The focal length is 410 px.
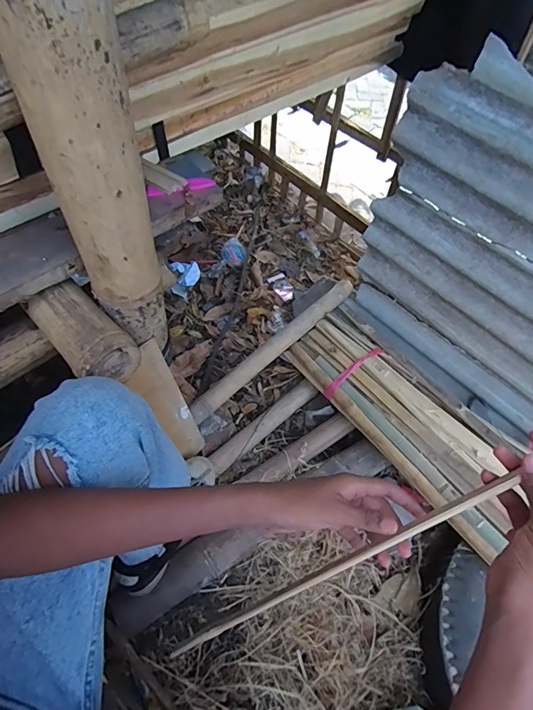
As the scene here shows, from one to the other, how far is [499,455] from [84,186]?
43.8 centimetres

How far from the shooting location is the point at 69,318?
19.77 inches

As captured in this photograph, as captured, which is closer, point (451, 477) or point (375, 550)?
point (375, 550)

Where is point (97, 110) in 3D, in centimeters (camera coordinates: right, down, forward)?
(-13.1, -19.0, 32.0)

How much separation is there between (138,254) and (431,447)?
0.670 metres

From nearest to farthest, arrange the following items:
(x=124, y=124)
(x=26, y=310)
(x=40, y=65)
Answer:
(x=40, y=65) < (x=124, y=124) < (x=26, y=310)

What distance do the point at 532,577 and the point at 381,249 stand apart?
794 mm

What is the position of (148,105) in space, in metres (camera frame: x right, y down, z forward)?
(-0.144, -0.303, 0.501)

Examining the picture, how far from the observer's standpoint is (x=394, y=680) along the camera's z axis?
0.733 meters

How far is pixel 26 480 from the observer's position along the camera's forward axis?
0.402 meters

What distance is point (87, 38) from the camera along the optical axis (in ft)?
0.920

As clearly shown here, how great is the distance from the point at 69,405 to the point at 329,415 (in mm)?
677

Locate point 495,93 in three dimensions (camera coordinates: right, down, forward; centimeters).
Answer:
(38.4, -43.8, 69.3)

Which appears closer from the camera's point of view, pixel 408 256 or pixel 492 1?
pixel 492 1

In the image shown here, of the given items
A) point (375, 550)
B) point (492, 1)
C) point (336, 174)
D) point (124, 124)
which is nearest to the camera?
point (124, 124)

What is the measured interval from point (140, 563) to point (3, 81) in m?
0.669

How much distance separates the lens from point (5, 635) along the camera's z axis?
41.0 cm

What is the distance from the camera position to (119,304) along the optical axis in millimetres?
514

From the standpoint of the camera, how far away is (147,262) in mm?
480

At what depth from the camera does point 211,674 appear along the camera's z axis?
73.4cm

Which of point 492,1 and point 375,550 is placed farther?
point 492,1

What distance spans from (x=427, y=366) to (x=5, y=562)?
0.922 m

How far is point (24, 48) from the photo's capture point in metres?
0.274
